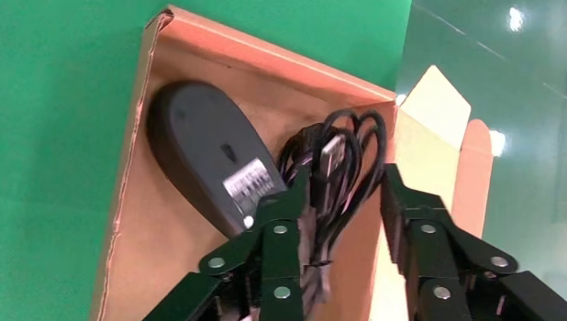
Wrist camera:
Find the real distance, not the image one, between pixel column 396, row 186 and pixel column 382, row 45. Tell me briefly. approx 25.0 centimetres
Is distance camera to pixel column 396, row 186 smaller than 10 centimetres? no
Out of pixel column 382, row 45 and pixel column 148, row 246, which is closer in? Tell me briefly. It's pixel column 148, row 246.
